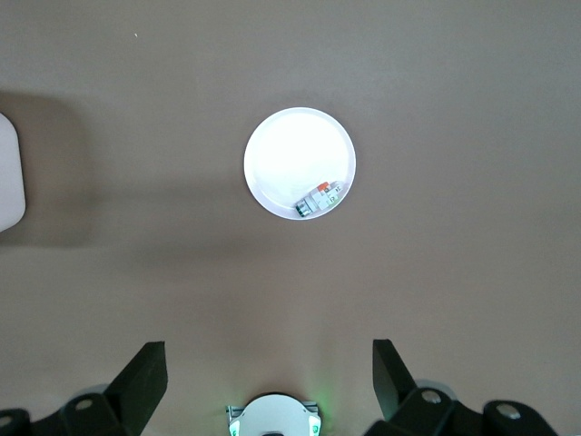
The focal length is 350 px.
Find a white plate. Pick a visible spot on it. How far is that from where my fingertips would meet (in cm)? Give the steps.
Where the fingertips would meet: pixel (269, 347), depth ≈ 16.4 cm
White plate: pixel (300, 149), depth ≈ 58.6 cm
Ahead = object depth - fingertip depth = 58.6 - 16.4 = 42.2 cm
Right of the fingertips ≈ 2.3 cm
Down from the fingertips ≈ -17.6 cm
Distance = sqrt(ahead^2 + right^2 + down^2) = sqrt(42.2^2 + 2.3^2 + (-17.6)^2) = 45.8 cm
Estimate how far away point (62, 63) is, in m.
0.545
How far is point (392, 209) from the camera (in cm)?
62.1
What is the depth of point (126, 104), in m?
0.564
